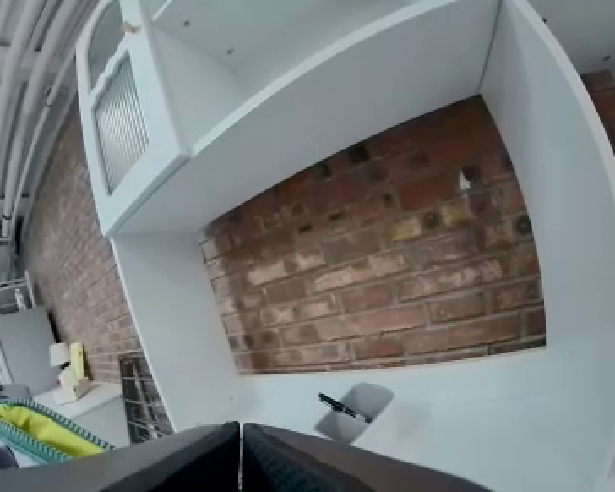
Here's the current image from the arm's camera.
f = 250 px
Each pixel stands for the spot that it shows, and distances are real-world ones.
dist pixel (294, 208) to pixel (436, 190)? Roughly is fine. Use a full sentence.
The estimated distance from pixel (436, 190) to pixel (294, 208) is 0.30m.
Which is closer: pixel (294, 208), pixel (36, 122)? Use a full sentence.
Of the two, pixel (294, 208) and pixel (36, 122), the one nearest the camera is pixel (294, 208).
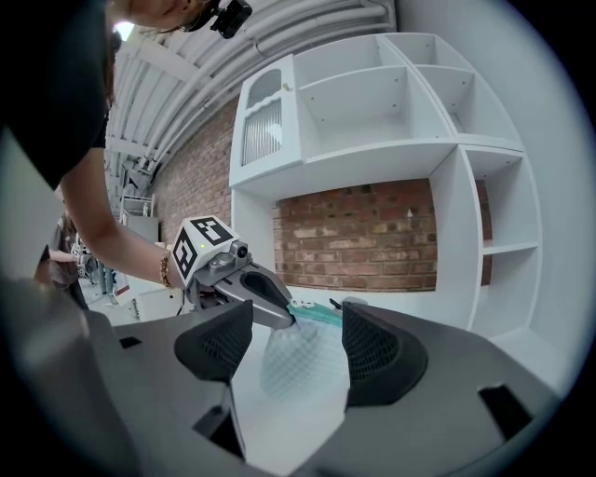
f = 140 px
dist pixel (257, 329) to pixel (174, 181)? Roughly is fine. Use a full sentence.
The estimated distance from pixel (174, 181) to pixel (257, 329) is 2.28m.
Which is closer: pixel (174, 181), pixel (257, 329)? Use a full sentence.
Of the two, pixel (174, 181) and pixel (257, 329), the one nearest the camera is pixel (257, 329).
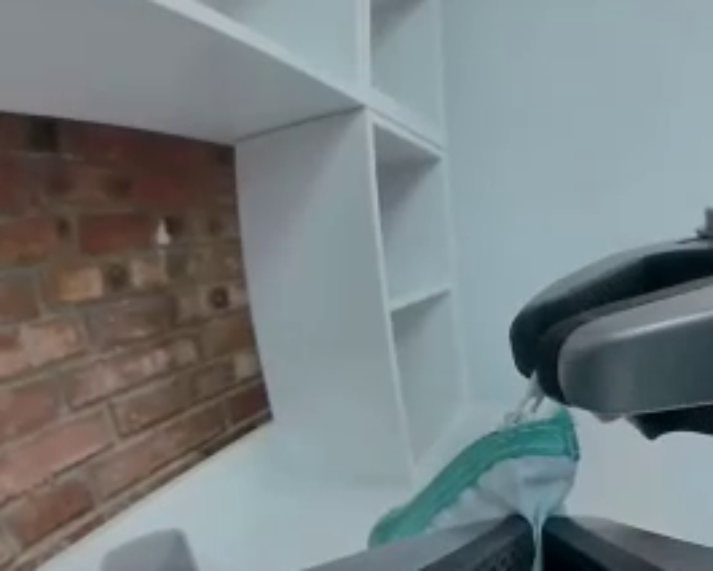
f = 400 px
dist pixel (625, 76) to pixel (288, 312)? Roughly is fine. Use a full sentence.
The estimated distance from pixel (288, 312) to pixel (625, 76) is 0.79m.
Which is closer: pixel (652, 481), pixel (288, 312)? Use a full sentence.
Of the two, pixel (652, 481) and pixel (288, 312), the one nearest the camera is pixel (652, 481).
